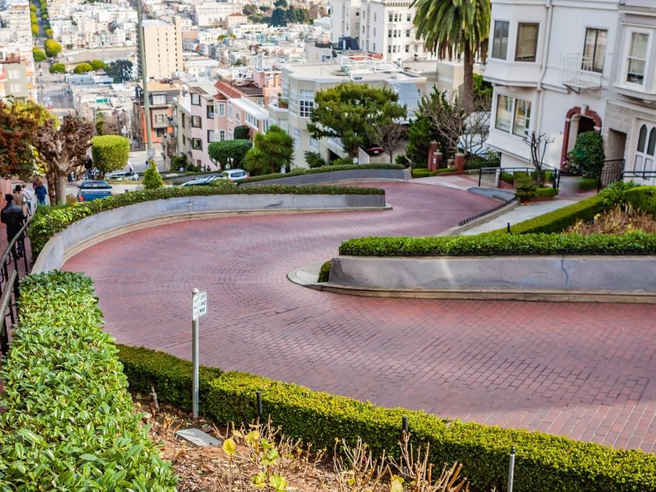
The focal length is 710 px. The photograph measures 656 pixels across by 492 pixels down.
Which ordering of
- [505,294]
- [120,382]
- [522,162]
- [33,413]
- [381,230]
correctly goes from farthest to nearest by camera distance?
[522,162] > [381,230] > [505,294] > [120,382] > [33,413]

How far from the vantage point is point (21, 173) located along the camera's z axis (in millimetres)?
28521

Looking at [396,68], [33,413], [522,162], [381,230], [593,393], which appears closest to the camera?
[33,413]

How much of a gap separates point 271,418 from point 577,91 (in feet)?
76.4

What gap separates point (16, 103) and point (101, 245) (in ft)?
56.0

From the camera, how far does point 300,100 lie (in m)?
60.6

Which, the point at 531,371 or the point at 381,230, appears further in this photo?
the point at 381,230

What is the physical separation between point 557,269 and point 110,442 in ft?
32.4

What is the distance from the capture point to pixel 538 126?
30.5 meters

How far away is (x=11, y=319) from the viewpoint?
29.5 ft

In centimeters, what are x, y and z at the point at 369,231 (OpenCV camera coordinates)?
(126, -45, 2186)

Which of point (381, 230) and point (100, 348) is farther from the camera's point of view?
point (381, 230)

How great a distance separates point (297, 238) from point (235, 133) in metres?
59.1

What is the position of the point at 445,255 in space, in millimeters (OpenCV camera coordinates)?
(2243, 183, 13799)

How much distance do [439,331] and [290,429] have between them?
4.70 metres

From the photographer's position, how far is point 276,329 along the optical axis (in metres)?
12.3

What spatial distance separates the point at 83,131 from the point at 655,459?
71.5 ft

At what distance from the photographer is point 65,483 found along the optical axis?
4.39 metres

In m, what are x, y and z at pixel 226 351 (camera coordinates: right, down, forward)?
(-1.59, 1.66, 11.17)

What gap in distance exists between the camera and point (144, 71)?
100ft

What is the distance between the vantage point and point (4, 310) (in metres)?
7.24

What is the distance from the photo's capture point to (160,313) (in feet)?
43.3

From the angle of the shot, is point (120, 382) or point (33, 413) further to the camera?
point (120, 382)
